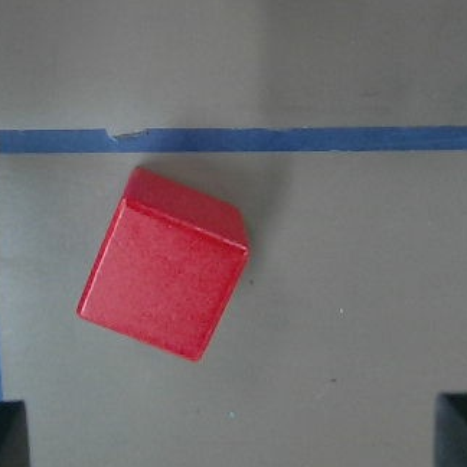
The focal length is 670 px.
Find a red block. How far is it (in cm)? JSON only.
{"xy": [172, 255], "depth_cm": 23.5}
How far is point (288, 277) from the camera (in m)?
0.287
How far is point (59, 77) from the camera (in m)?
0.271
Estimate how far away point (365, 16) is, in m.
0.262
